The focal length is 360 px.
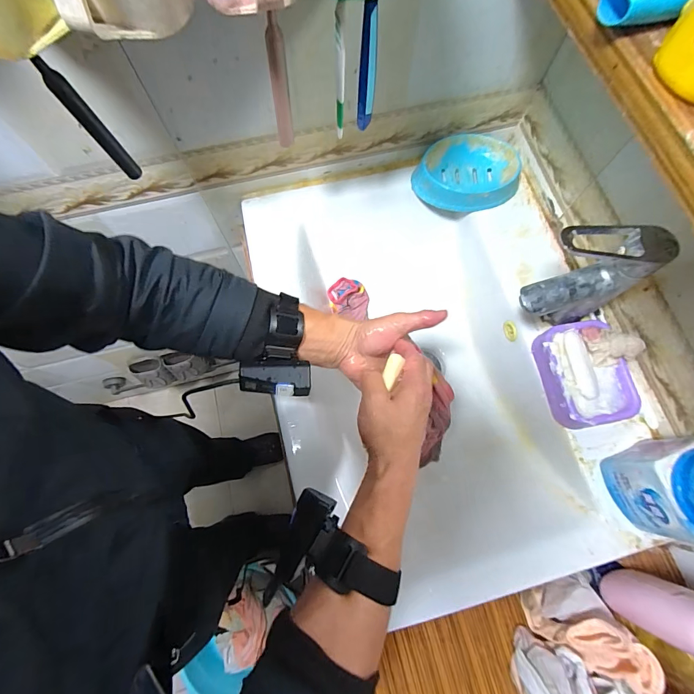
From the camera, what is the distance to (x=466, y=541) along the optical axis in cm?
44.4

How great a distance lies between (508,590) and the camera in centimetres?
40.8

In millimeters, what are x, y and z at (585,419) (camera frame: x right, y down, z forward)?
(277, 84, 423)

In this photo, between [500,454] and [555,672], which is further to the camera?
[500,454]

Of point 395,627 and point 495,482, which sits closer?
point 395,627

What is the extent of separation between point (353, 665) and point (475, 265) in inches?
20.03

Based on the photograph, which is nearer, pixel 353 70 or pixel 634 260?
pixel 634 260

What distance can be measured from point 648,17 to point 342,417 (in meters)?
0.473

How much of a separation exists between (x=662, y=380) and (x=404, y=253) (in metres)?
0.377

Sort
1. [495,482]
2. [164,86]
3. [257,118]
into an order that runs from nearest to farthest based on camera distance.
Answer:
[164,86], [257,118], [495,482]

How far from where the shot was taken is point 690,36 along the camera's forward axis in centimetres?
22.3

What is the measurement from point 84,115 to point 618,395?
0.626 meters

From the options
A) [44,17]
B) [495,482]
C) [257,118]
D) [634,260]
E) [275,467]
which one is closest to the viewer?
[44,17]

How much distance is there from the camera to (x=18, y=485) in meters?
0.171

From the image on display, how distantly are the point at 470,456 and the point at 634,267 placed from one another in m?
0.319

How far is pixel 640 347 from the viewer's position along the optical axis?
42.8 cm

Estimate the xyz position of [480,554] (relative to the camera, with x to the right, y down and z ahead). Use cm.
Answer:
(15.6, 24.3, 42.8)

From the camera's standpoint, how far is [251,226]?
0.567 m

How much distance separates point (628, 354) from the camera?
43.3 cm

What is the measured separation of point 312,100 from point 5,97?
31.3cm

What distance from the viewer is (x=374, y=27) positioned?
0.313 metres

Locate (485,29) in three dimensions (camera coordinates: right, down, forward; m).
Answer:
(0.161, -0.368, 0.423)

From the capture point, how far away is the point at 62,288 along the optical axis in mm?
244
